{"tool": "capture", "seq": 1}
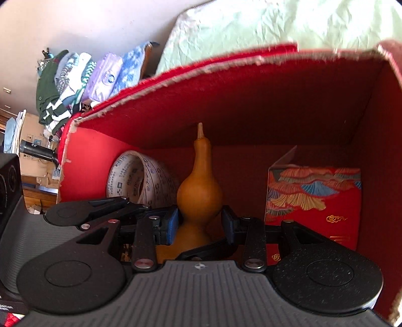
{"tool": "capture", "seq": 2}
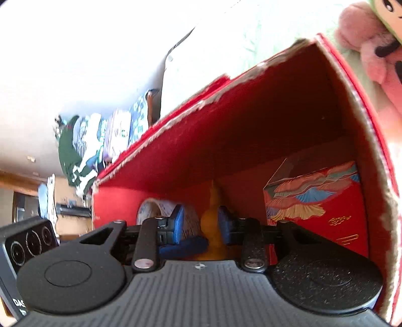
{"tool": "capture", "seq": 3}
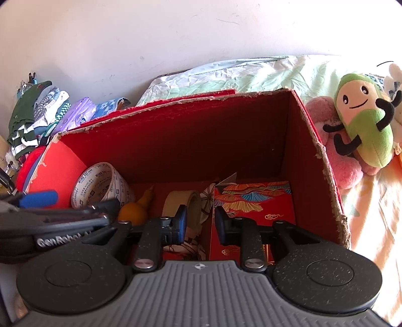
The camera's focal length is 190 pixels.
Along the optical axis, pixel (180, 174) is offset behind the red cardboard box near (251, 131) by 7.2 centimeters.
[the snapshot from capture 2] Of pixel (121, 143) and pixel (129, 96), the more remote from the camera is pixel (129, 96).
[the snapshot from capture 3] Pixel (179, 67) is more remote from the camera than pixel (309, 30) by 17.1 centimeters.
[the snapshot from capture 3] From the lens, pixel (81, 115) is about 47.0 centimeters away.
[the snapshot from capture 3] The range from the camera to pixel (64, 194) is 20.8 centimeters.
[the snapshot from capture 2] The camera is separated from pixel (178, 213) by 12.1 centimeters.
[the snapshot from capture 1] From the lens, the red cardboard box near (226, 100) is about 11.9 centimeters away.
